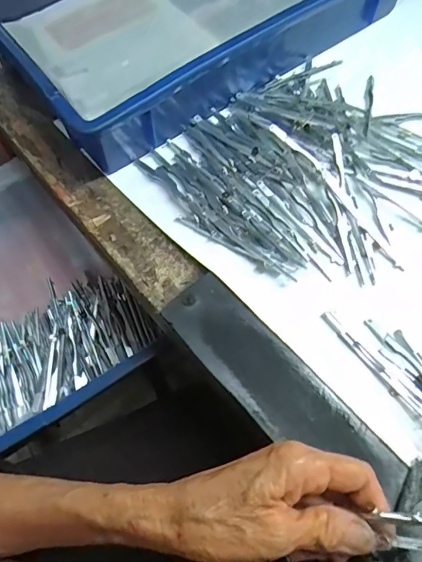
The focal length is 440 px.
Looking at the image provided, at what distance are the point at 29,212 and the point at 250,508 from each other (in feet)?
1.546

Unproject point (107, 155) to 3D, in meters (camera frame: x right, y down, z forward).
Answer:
(-0.094, -0.113, 0.396)

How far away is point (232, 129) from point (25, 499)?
1.124ft

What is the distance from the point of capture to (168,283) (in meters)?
0.364

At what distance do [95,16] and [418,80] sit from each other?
1.396 ft

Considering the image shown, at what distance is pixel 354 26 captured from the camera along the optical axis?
0.498 meters

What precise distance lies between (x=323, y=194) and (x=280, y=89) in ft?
0.453

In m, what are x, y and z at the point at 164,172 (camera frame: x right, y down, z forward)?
(-0.044, -0.103, 0.414)

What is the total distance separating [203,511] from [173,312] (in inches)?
6.15

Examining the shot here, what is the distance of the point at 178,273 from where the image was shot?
369 millimetres

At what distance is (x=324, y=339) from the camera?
13.44 inches

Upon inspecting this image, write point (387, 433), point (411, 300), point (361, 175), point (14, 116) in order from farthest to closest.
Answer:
point (14, 116)
point (361, 175)
point (411, 300)
point (387, 433)

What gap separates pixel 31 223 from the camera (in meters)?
0.563

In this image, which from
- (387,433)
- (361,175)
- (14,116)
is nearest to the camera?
(387,433)

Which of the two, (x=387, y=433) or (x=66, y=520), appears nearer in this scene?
(x=66, y=520)

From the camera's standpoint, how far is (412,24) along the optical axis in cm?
54.3

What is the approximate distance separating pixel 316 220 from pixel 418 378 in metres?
0.150

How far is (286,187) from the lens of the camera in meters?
0.395

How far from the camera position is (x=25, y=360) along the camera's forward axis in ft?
1.513

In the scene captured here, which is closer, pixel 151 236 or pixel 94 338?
pixel 151 236

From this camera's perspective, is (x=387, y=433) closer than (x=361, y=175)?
Yes

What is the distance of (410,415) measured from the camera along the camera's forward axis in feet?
1.050

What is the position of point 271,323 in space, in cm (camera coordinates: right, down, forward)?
(4.7, 3.3, 34.5)
